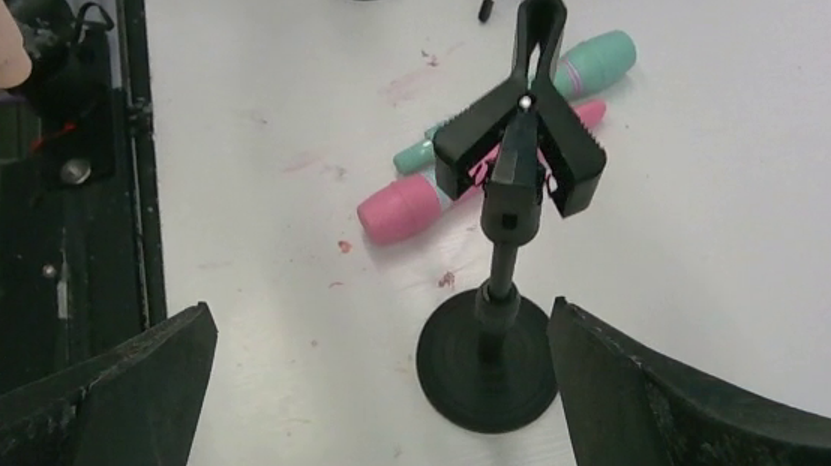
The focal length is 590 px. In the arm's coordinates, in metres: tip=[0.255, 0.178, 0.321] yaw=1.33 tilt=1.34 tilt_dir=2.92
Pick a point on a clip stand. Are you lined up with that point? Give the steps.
Clip stand: pixel (485, 366)
Spot straight below the gripper: (433, 460)
Gap right in the image ≈ 0.041 m
Gap up in the image ≈ 0.064 m
Image right, in the arm's axes = (cos(yaw), sin(yaw)) = (cos(1.33), sin(1.33)) = (0.238, 0.971)
Image up, in the arm's axes = (-sin(yaw), cos(yaw)) = (-0.971, 0.238)
Move = gap right × image right + gap up × image up = 0.041 × (0.238, 0.971) + 0.064 × (-0.971, 0.238) = (-0.052, 0.055) m
New position = tip + move = (0.255, 0.178) + (-0.052, 0.055) = (0.203, 0.233) m
Length of the move = √((-0.052)² + 0.055²) = 0.076 m
Lined up (within 0.02 m)? 0.076 ≥ 0.02, so no
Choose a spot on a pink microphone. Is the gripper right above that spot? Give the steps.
Pink microphone: pixel (408, 206)
Spot straight below the gripper: (433, 460)
Gap right in the image ≈ -0.012 m
Gap up in the image ≈ 0.187 m
Image right, in the arm's axes = (cos(yaw), sin(yaw)) = (cos(1.33), sin(1.33)) = (0.238, 0.971)
Image up, in the arm's axes = (-sin(yaw), cos(yaw)) = (-0.971, 0.238)
Move = gap right × image right + gap up × image up = -0.012 × (0.238, 0.971) + 0.187 × (-0.971, 0.238) = (-0.184, 0.033) m
New position = tip + move = (0.255, 0.178) + (-0.184, 0.033) = (0.071, 0.211) m
Length of the move = √((-0.184)² + 0.033²) = 0.187 m
Lined up (within 0.02 m)? 0.187 ≥ 0.02, so no
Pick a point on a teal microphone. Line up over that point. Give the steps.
Teal microphone: pixel (599, 60)
Spot straight below the gripper: (433, 460)
Gap right in the image ≈ 0.157 m
Gap up in the image ≈ 0.322 m
Image right, in the arm's axes = (cos(yaw), sin(yaw)) = (cos(1.33), sin(1.33)) = (0.238, 0.971)
Image up, in the arm's axes = (-sin(yaw), cos(yaw)) = (-0.971, 0.238)
Move = gap right × image right + gap up × image up = 0.157 × (0.238, 0.971) + 0.322 × (-0.971, 0.238) = (-0.275, 0.229) m
New position = tip + move = (0.255, 0.178) + (-0.275, 0.229) = (-0.020, 0.407) m
Length of the move = √((-0.275)² + 0.229²) = 0.358 m
Lined up already (within 0.02 m)? 0.358 ≥ 0.02, so no
